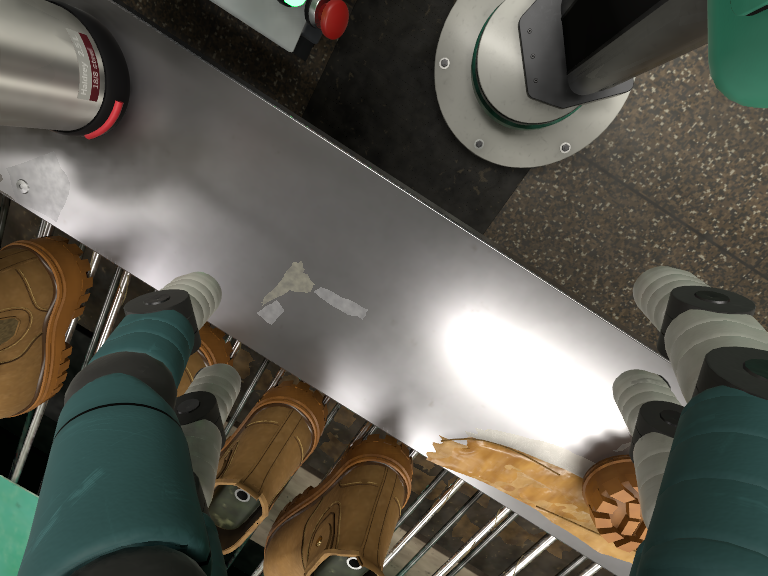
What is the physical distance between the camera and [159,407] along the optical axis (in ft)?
0.221

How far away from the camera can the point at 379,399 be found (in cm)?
47.4

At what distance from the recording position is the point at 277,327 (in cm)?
46.6

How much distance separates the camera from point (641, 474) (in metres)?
0.099

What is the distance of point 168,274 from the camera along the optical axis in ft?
1.535

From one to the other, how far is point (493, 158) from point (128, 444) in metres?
1.091

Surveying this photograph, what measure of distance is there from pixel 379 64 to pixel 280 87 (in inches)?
11.35

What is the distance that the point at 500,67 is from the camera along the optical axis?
0.886m

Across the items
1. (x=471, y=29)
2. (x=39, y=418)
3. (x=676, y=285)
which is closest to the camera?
(x=676, y=285)

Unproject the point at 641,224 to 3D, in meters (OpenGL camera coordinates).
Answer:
(0.701, 0.173, -1.067)

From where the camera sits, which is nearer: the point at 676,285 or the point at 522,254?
the point at 676,285

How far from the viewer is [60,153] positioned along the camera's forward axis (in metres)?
0.442

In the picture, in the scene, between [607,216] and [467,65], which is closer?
[467,65]

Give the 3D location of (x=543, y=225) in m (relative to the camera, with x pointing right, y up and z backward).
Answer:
(0.451, 0.177, -1.107)

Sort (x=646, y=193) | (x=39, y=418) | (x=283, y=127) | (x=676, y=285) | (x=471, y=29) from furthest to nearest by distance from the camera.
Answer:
(x=646, y=193) > (x=471, y=29) > (x=39, y=418) > (x=283, y=127) > (x=676, y=285)

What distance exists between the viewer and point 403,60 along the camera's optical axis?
1.032 meters

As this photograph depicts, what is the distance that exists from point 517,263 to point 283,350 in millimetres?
287

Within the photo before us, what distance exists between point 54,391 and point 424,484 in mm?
752

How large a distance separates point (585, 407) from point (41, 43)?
0.613 metres

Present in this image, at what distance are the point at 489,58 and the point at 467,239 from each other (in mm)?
690

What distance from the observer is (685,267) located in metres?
1.082

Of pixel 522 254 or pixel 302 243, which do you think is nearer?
pixel 302 243

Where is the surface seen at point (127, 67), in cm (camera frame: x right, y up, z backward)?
(-26.1, 22.4, -39.9)
